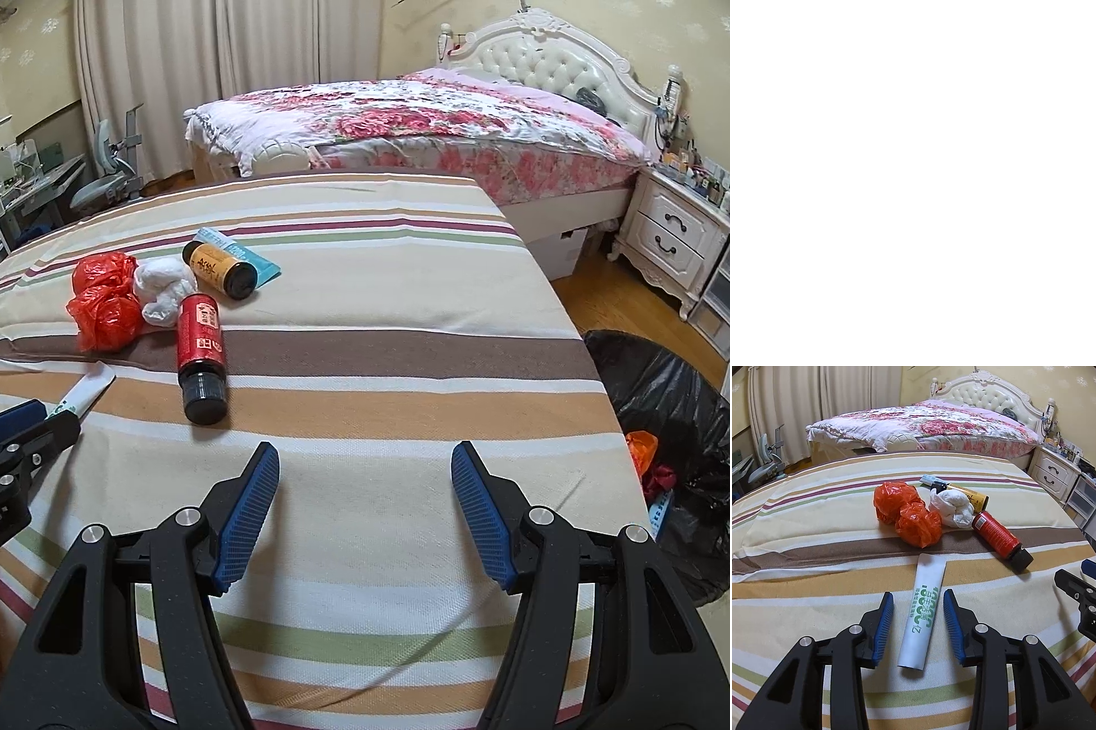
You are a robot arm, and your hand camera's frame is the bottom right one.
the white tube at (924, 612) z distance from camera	11.5 centimeters
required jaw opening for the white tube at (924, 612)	1.8 centimeters
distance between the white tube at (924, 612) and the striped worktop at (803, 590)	10.6 centimeters
